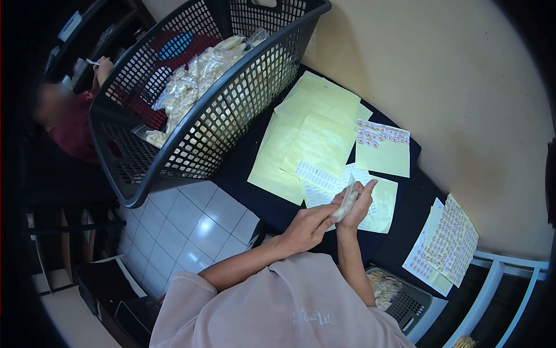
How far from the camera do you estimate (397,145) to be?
1.661 ft

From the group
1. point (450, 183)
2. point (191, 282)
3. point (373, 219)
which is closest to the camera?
point (191, 282)

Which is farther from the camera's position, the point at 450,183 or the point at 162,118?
the point at 450,183

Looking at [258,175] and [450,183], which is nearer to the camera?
[258,175]

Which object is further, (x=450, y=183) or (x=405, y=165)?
(x=450, y=183)

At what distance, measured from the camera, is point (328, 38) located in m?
0.361

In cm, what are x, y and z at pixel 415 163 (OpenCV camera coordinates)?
(44.7, -7.0, 50.8)

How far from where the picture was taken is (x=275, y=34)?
208 millimetres

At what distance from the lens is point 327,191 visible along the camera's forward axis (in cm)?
49.6

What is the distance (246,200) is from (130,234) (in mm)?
2013

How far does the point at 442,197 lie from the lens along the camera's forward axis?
0.564 meters

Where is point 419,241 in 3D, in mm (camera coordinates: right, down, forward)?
(529, 235, 546)

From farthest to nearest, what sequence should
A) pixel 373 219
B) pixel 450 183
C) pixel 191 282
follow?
pixel 450 183
pixel 373 219
pixel 191 282

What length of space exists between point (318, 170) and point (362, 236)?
24.0 centimetres

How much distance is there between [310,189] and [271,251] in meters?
0.217

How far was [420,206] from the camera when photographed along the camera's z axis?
533 millimetres

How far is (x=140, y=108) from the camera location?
15.30 inches

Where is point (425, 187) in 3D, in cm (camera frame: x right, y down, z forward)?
(53.8, 1.6, 54.4)

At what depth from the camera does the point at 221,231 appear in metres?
1.396

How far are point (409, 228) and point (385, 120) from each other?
38.8 centimetres

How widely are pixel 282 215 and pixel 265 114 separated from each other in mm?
307

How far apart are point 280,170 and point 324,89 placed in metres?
0.316

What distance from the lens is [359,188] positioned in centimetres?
34.3
